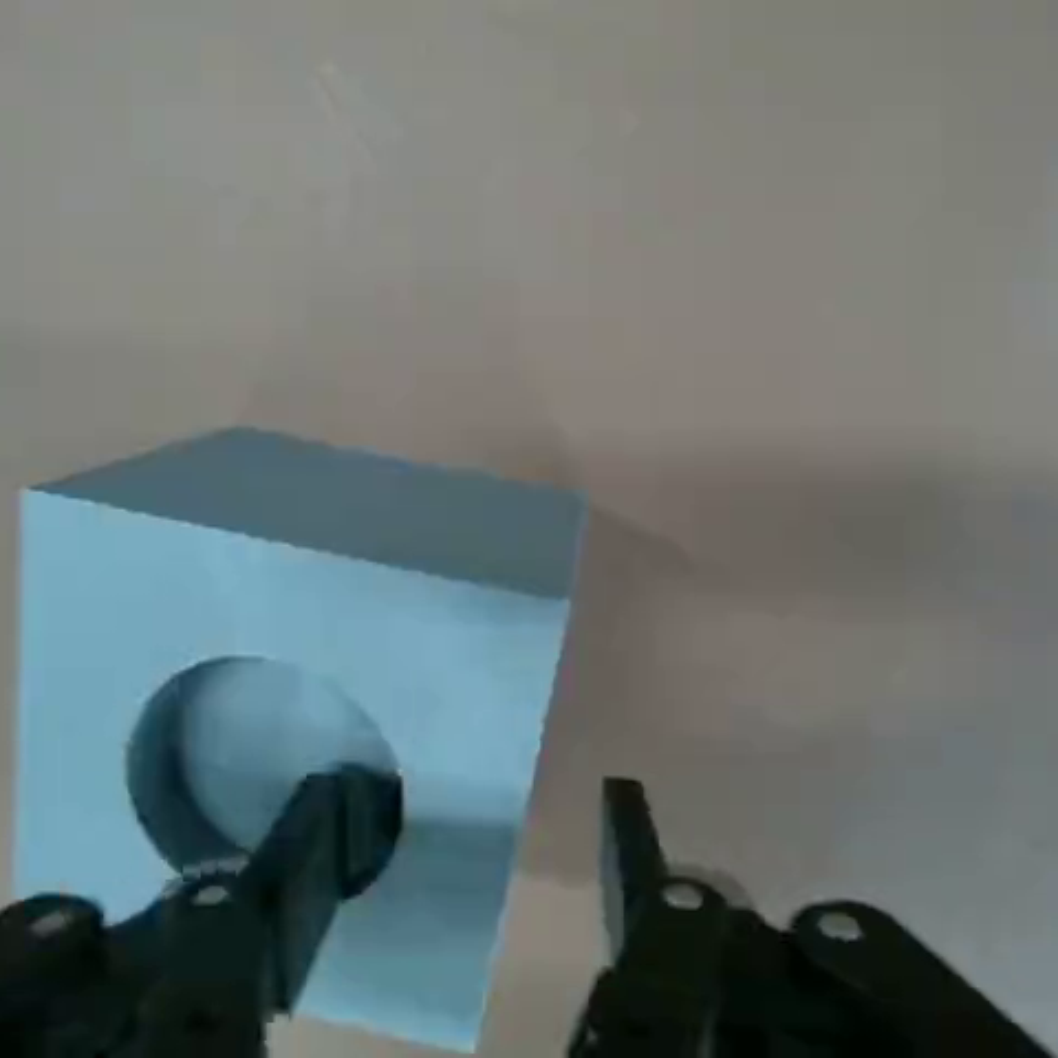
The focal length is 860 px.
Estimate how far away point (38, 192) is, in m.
0.203
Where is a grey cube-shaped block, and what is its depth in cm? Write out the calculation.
Location: (256, 605)
Edge pixels: (20, 666), (531, 775)
Size in the image = sqrt((531 - 20)^2 + (775 - 666)^2) = 522 px
Physical size: about 9.0 cm
Depth = focal length * physical size / size in the image = 860 * 9.0 / 522 = 14.8 cm
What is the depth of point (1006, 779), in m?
0.214
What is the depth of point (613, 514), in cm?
20.8
